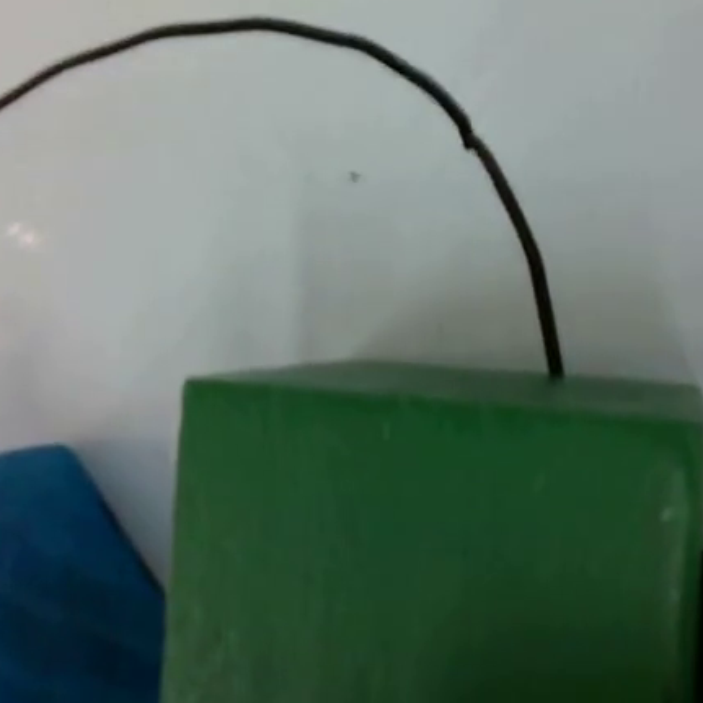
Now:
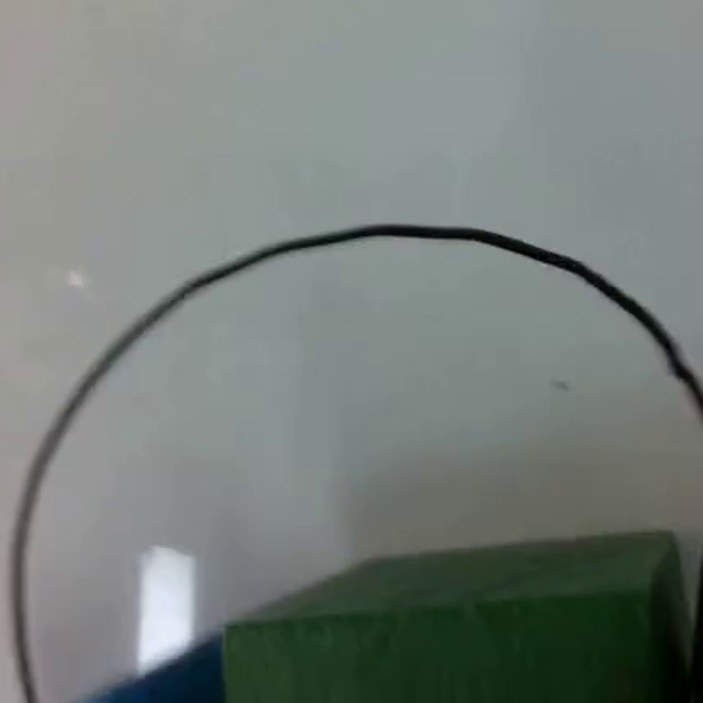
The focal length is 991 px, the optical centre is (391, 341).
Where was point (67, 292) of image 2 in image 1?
out of view
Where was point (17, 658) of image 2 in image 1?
out of view
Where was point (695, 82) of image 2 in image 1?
out of view
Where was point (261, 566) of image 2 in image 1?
[86, 417]
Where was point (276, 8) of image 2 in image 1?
out of view
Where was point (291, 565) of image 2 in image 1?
[115, 412]
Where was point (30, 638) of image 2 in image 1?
out of view
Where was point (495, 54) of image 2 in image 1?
out of view
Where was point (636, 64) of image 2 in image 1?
out of view
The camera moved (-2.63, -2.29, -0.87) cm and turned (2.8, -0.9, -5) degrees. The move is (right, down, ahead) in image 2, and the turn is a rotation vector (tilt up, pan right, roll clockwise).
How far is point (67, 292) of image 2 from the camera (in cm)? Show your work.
Match in image 1: out of view, so can't triangulate
Depth: about 18.8 cm
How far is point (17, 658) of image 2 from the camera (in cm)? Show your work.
Match in image 1: out of view, so can't triangulate
Depth: about 18.6 cm
